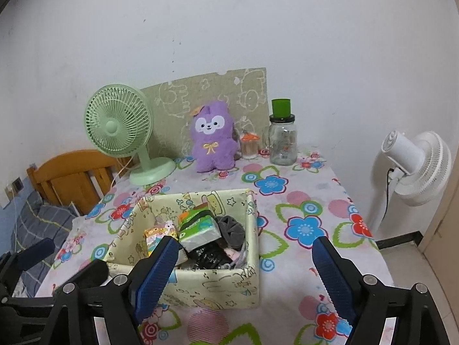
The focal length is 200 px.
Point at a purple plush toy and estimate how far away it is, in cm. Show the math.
Location: (214, 148)
Endpoints: (192, 138), (232, 134)
Size in the image = √((232 − 192)² + (138 − 134)²) = 40 px
Physical size ≈ 12.2 cm
Distance from the camera = focal length × physical size ÷ size in the image = 200 × 12.2 ÷ 40 = 61.0 cm
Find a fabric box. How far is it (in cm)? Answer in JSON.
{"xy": [213, 289], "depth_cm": 19.3}
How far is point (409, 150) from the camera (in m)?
0.48
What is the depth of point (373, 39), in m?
0.45
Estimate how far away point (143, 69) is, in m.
0.54
